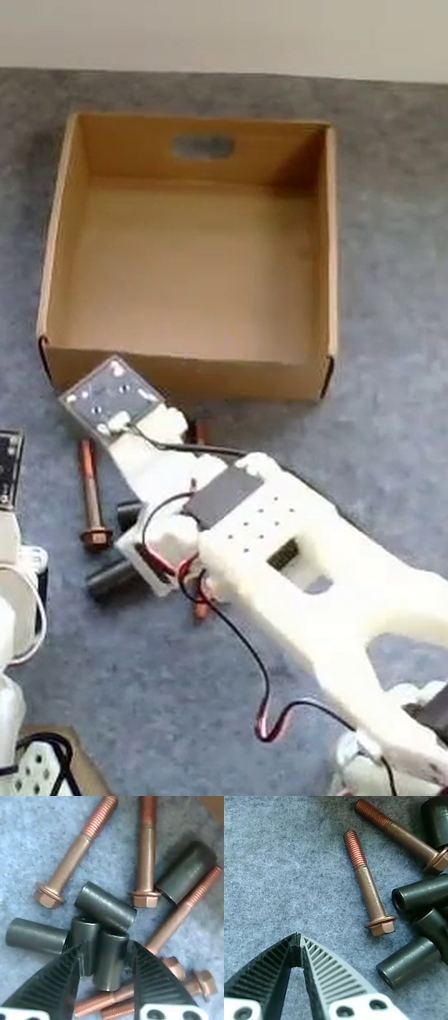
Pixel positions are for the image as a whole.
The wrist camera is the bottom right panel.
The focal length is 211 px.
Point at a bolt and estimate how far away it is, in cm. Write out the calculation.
Location: (369, 894)
Endpoints: (346, 848), (385, 933)
Span in pixels = sqrt((385 - 346)^2 + (933 - 848)^2) = 94 px
Physical span ≈ 6.0 cm
Depth = focal length * physical span / span in pixels = 211 * 6.0 / 94 = 13.5 cm
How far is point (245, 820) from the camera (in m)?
0.144
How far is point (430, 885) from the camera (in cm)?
12.2
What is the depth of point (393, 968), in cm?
11.7
